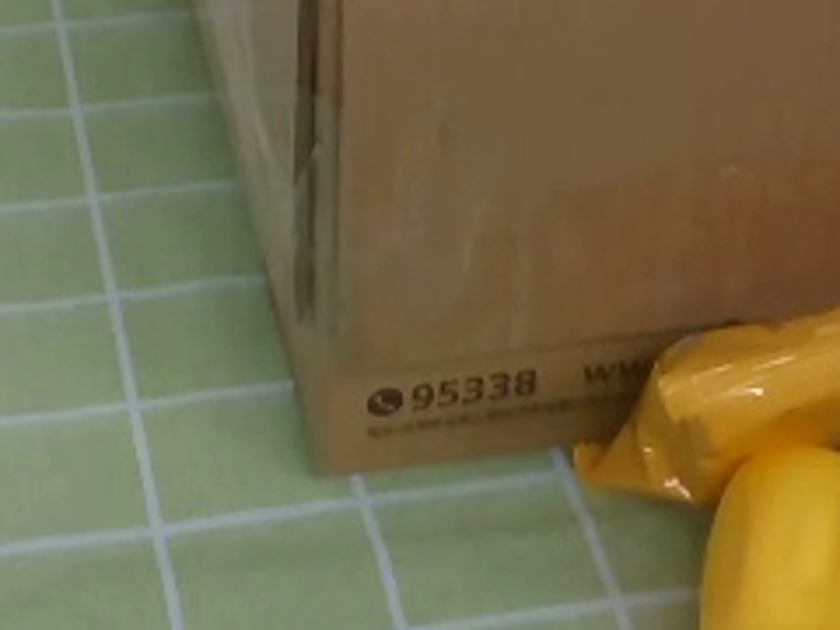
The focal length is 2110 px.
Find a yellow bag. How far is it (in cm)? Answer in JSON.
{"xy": [827, 379], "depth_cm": 44.2}
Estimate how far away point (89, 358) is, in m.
0.533
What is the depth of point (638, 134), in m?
0.432
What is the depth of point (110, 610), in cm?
47.1
